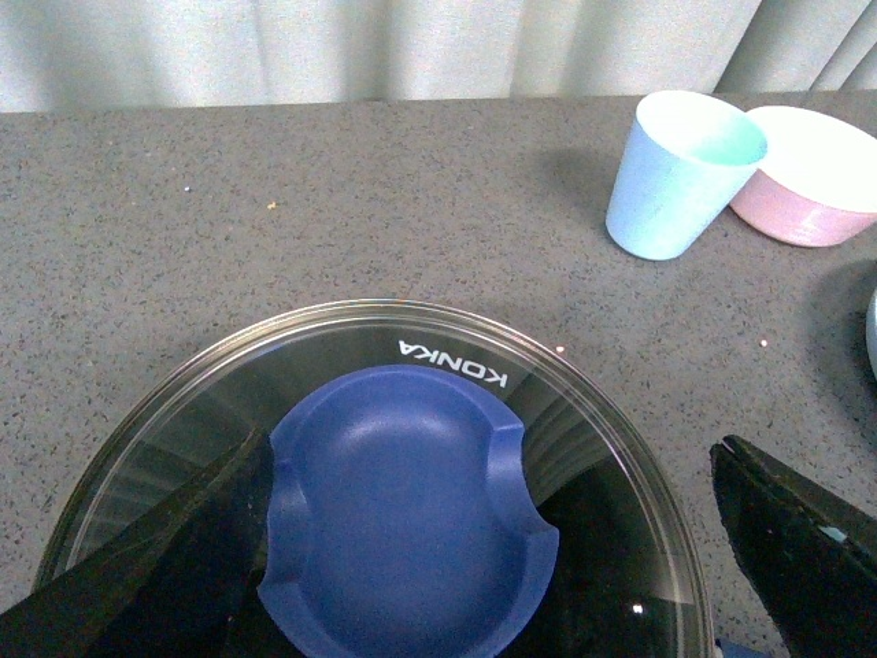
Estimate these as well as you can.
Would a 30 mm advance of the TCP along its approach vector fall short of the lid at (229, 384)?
Yes.

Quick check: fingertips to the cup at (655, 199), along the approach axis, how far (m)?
About 0.233 m.

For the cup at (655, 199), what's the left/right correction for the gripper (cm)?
Right 11.7 cm.

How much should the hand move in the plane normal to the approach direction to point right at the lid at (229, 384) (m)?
Left 0.073 m and down 0.027 m.

